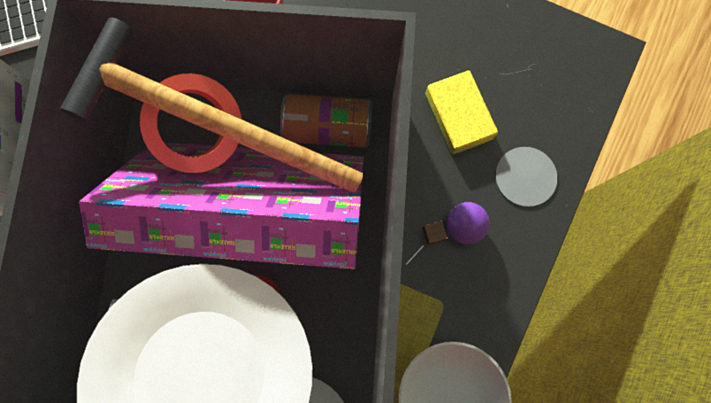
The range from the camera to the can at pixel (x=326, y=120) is 70.7 cm.
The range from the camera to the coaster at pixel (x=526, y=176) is 75.7 cm.
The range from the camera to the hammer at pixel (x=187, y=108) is 56.1 cm.
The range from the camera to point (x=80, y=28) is 62.3 cm.
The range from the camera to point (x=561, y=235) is 74.5 cm.
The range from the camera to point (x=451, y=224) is 70.6 cm.
